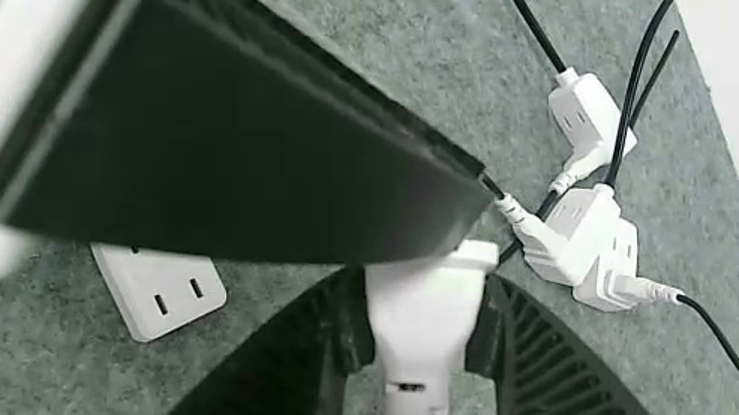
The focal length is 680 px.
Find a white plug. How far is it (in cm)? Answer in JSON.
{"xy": [583, 108], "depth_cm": 38.1}
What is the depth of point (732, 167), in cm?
51.1
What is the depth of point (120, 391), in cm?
23.8
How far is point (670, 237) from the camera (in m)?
0.443
